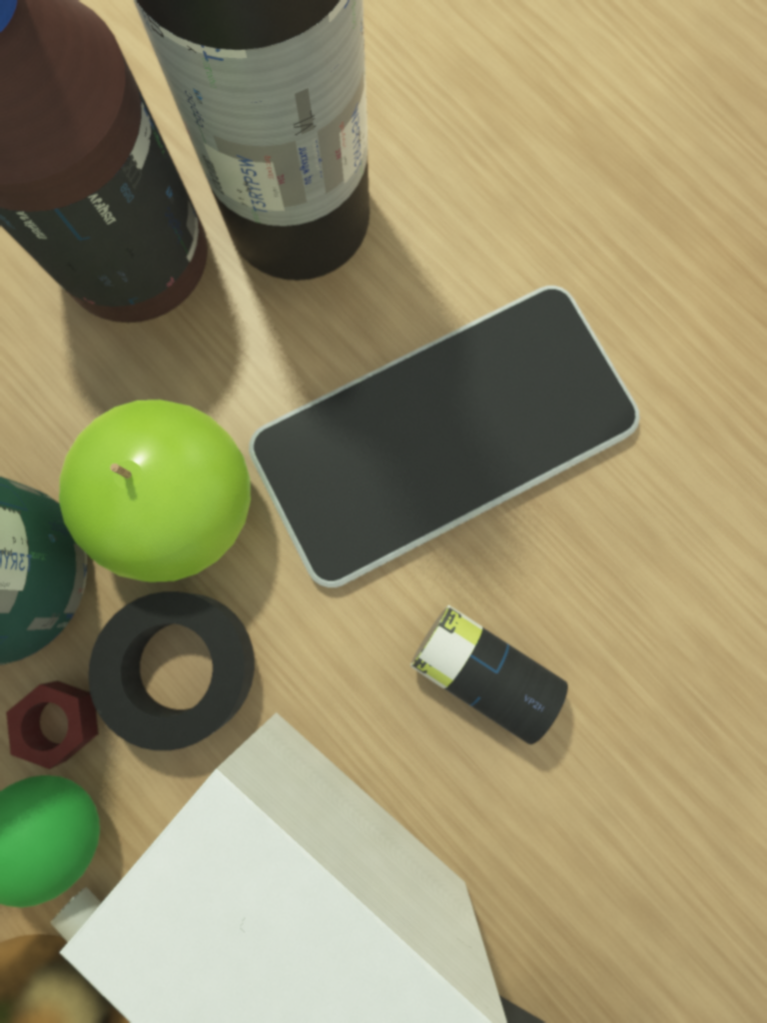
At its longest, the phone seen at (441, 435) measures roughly 14.1 centimetres.
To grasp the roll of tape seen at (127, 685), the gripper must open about 5.7 centimetres.
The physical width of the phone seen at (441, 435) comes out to 6.8 centimetres.
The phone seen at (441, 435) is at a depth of 25.9 centimetres.
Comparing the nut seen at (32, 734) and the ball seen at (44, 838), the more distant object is the nut.
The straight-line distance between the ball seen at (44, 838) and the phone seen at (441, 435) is 19.0 centimetres.
